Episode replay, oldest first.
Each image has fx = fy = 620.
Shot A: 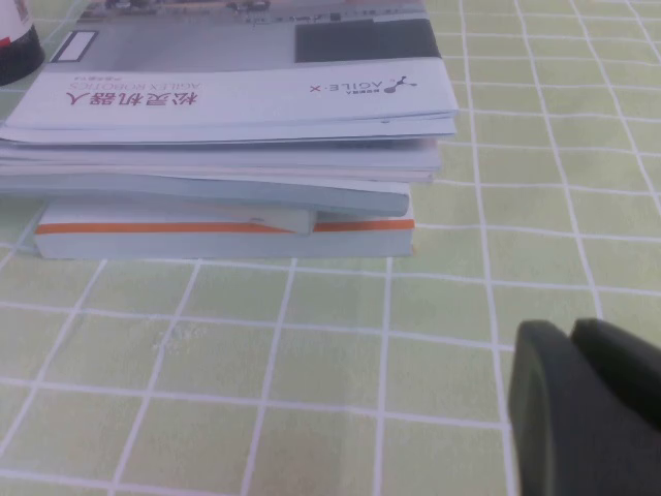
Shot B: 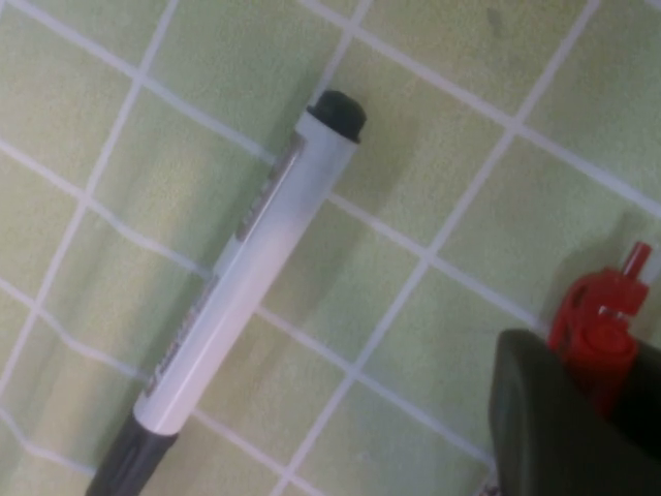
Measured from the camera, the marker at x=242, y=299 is 17 centimeters away.
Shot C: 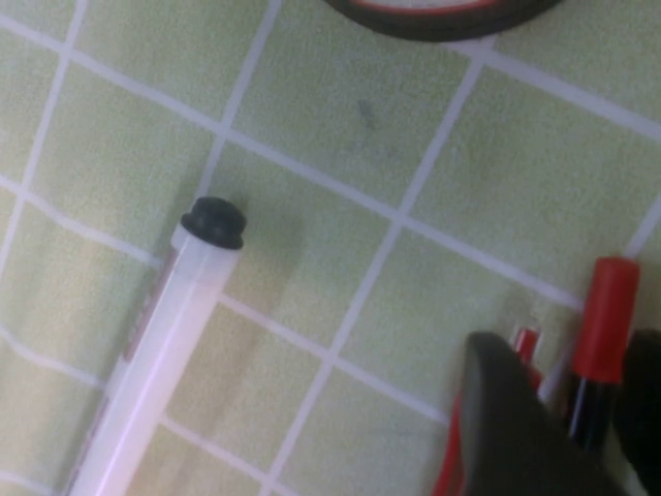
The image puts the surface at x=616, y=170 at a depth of 14 centimeters.
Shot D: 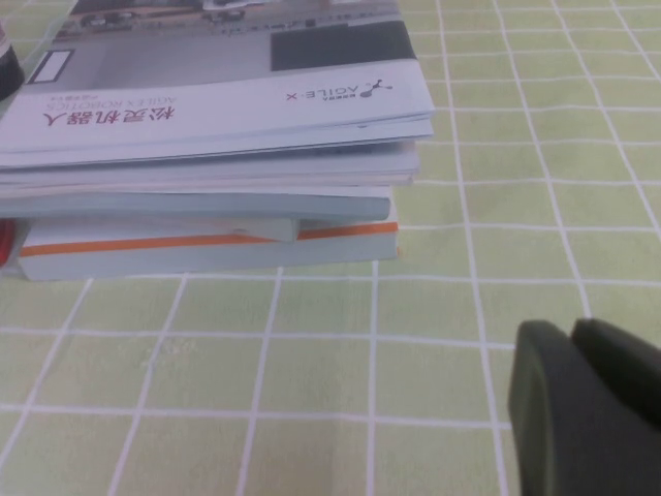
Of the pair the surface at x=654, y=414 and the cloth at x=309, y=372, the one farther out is the cloth at x=309, y=372.
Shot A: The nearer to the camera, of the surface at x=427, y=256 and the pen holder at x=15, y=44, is the surface at x=427, y=256.
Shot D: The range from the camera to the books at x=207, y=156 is 28 centimeters.
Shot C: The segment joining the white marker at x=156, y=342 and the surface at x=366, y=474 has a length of 6 centimeters.
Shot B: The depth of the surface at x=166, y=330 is 19 centimeters.
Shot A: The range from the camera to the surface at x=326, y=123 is 29 centimeters.
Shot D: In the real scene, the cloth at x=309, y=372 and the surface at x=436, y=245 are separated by 10 centimeters, point to point.
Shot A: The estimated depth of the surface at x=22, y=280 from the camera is 31 centimeters.
